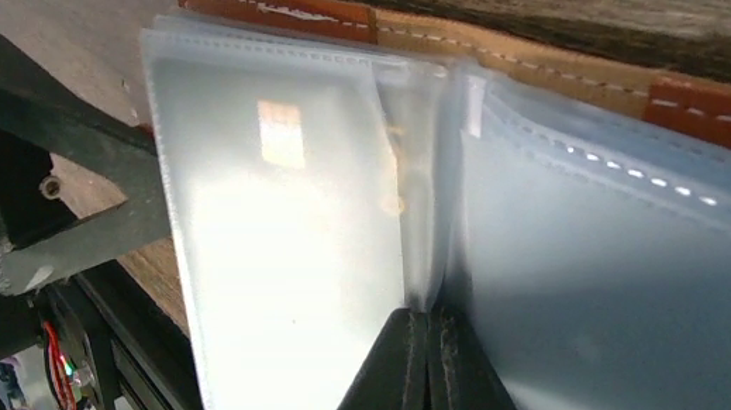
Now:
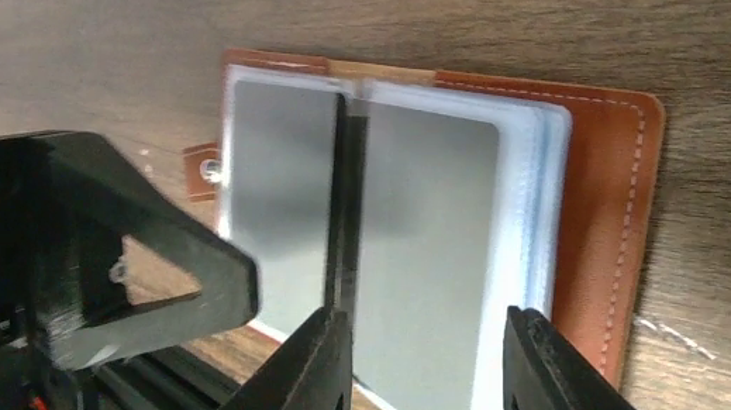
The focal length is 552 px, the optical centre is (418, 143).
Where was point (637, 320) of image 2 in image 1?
out of view
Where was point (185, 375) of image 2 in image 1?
hidden
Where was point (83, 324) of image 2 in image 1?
moved
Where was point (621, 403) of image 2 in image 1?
on the gripper
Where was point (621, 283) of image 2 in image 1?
out of view
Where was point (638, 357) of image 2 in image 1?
out of view
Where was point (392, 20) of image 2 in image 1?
out of view
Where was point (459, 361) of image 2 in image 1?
out of view
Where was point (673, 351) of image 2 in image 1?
out of view
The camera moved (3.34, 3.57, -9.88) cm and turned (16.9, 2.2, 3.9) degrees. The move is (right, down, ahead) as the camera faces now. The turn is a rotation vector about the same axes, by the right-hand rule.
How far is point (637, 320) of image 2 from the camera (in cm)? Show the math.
Same point in image 1: out of view, so can't triangulate
Depth ~ 12.4 cm
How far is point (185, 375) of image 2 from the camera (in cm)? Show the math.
Same point in image 1: hidden, so can't triangulate
Depth ~ 26.7 cm
